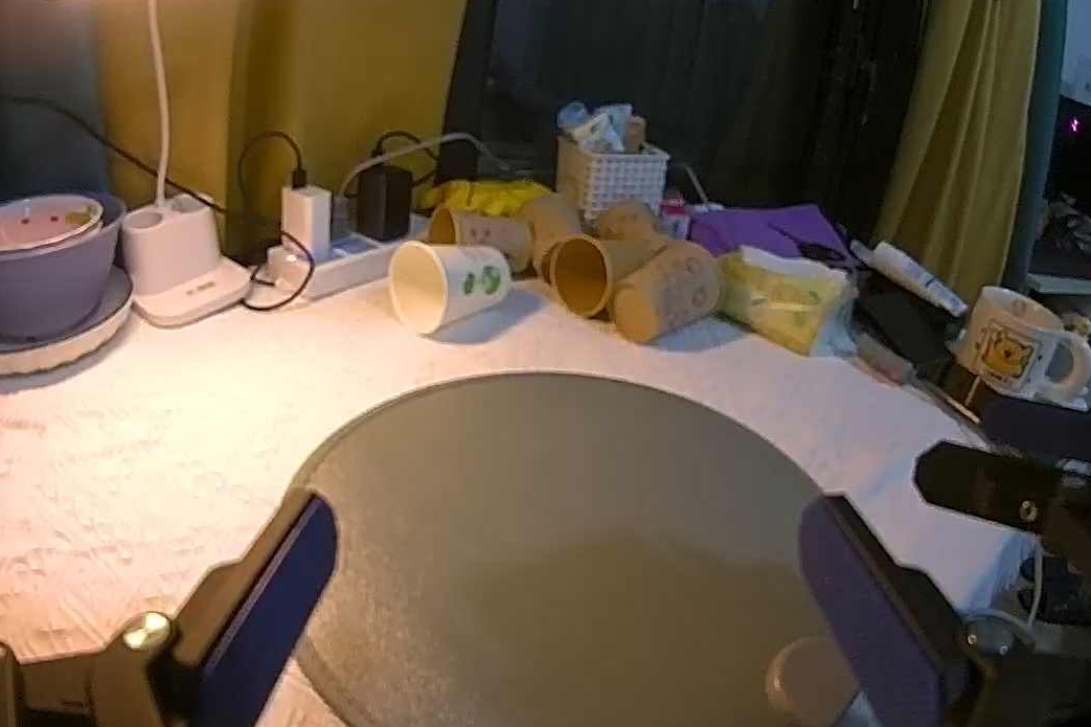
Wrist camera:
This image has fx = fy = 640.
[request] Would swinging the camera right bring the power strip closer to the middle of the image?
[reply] no
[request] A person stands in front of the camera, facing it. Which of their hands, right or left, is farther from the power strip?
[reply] left
